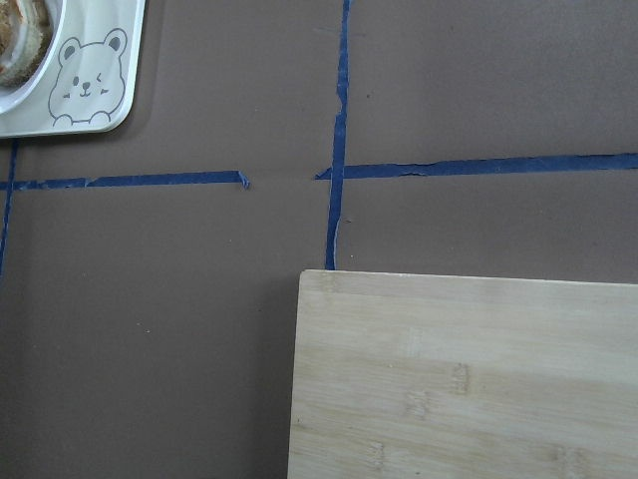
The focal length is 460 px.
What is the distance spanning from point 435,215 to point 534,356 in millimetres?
109

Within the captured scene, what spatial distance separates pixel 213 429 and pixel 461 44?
1.142 ft

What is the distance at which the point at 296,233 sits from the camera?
0.361 metres

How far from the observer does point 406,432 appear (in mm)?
296

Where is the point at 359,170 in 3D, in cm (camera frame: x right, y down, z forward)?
(2.9, -5.1, 34.5)

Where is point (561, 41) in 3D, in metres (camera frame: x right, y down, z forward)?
(0.156, -0.127, 0.297)

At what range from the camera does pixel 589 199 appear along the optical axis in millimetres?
282

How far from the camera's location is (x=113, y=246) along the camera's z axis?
440 mm

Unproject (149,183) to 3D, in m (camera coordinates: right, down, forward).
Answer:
(-0.160, -0.051, 0.430)

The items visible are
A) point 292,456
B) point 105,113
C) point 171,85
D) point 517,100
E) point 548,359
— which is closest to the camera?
point 548,359

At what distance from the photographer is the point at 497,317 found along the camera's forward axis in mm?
283

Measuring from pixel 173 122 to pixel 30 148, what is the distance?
0.203 metres

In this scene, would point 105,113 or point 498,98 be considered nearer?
point 498,98

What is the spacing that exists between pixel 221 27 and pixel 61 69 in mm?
209

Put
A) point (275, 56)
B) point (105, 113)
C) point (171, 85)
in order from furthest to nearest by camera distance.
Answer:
1. point (105, 113)
2. point (171, 85)
3. point (275, 56)

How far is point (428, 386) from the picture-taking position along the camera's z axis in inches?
11.58

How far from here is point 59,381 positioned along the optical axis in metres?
0.450

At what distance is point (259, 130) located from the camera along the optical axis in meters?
0.385

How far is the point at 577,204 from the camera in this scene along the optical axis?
284mm

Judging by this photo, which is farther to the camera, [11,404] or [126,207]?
[11,404]

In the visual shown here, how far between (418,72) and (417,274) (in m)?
0.148

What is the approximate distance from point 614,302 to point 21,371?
53.0cm
